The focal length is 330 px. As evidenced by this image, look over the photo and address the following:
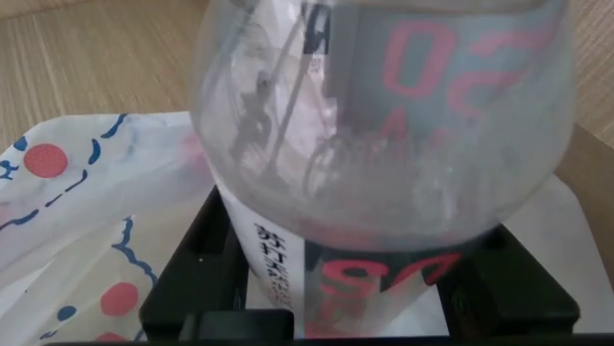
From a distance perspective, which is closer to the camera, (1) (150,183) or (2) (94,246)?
(1) (150,183)

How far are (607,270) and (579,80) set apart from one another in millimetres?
146

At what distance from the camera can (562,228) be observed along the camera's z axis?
21.4cm

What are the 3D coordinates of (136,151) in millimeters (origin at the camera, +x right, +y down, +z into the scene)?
(-59, -7, 110)

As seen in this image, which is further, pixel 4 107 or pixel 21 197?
pixel 4 107

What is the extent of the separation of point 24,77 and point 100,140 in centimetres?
22.7

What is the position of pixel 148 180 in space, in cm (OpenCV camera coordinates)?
(-5.5, 0.3, 11.2)

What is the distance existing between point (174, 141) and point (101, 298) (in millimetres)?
105

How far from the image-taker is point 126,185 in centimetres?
10.7

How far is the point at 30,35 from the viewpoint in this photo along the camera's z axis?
282 mm

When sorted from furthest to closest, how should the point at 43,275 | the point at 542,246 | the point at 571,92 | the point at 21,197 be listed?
the point at 571,92 → the point at 542,246 → the point at 43,275 → the point at 21,197

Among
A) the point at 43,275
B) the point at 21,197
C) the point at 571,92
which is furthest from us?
the point at 571,92

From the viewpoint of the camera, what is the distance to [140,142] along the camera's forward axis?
4.38 inches

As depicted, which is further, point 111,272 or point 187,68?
point 187,68

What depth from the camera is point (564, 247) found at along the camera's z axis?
0.677 feet

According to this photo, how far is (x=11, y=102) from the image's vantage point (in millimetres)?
238

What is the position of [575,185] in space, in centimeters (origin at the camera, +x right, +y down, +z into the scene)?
(19.9, 0.9, 23.9)

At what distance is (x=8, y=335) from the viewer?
133 mm

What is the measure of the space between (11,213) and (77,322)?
0.294 ft

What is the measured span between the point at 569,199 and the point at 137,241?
27.9 centimetres

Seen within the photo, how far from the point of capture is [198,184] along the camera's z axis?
12.7 cm

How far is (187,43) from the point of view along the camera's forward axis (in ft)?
0.96
